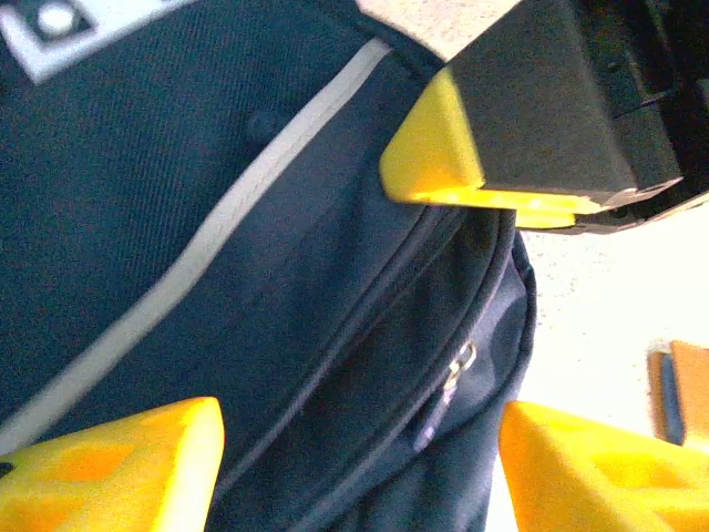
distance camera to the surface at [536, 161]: 10.8 centimeters
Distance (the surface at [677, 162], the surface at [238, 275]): 13.2 centimeters
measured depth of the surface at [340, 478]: 13.6 centimeters
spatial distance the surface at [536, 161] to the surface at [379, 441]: 9.4 centimeters
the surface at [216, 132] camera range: 16.8 centimeters
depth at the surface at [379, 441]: 13.5 centimeters
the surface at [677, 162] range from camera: 10.9 centimeters
